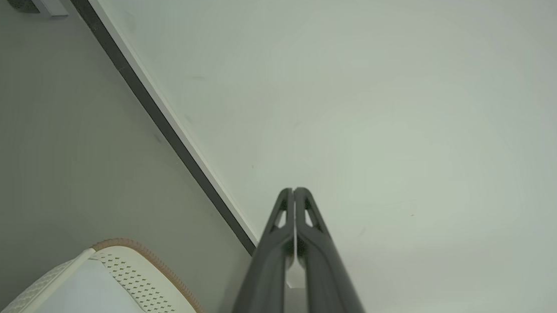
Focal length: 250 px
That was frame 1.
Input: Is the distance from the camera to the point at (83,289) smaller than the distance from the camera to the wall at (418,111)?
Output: yep
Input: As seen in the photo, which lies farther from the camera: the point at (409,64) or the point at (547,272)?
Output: the point at (547,272)
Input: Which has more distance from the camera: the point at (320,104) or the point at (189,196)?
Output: the point at (189,196)
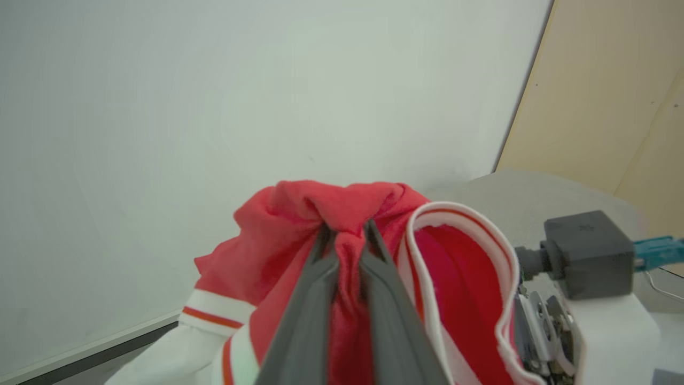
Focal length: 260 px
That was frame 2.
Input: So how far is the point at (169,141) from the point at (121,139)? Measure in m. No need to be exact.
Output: 0.08 metres
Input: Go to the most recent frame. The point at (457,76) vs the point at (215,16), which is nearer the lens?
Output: the point at (215,16)
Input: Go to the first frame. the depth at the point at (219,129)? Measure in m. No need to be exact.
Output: 0.69 metres
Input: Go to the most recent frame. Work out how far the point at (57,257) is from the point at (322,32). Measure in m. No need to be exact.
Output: 0.71 metres
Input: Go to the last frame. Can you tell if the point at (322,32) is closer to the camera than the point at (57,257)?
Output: nope
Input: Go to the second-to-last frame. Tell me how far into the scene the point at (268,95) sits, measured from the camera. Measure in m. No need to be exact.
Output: 0.63 metres
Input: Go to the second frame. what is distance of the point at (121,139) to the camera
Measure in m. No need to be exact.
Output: 0.45 metres
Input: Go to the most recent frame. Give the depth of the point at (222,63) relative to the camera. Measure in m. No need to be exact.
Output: 0.50 metres
